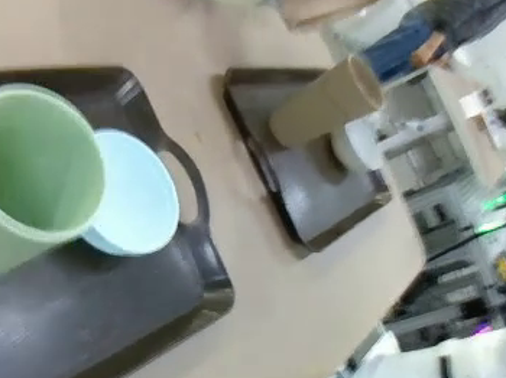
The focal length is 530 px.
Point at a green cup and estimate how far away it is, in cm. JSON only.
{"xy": [18, 188], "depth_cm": 33.5}
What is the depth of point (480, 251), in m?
2.12
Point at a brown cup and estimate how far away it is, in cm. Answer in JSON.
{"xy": [346, 94], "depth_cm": 66.5}
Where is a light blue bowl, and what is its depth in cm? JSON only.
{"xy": [136, 220], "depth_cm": 44.4}
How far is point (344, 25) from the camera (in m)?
3.60
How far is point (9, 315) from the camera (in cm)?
38.8
